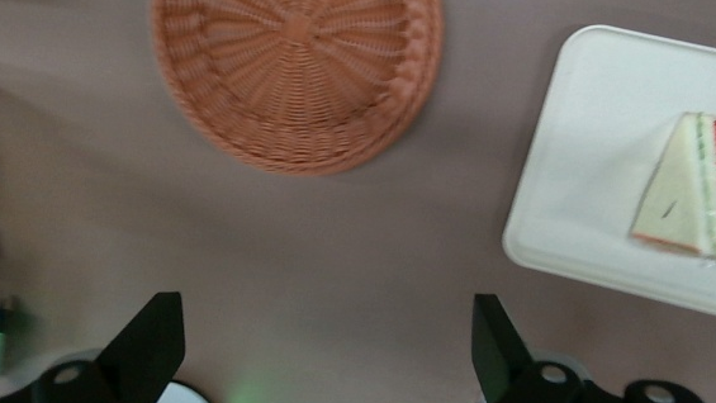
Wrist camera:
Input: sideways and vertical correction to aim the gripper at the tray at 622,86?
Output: 26.7 cm to the right, 5.4 cm up
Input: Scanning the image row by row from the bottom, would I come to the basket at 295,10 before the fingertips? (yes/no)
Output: no
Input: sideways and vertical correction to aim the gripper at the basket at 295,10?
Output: 6.0 cm to the left, 13.0 cm up
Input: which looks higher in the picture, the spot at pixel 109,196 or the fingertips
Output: the spot at pixel 109,196
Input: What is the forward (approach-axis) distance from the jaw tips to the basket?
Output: 36.9 cm
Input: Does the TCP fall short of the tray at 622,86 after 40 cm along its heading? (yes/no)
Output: no
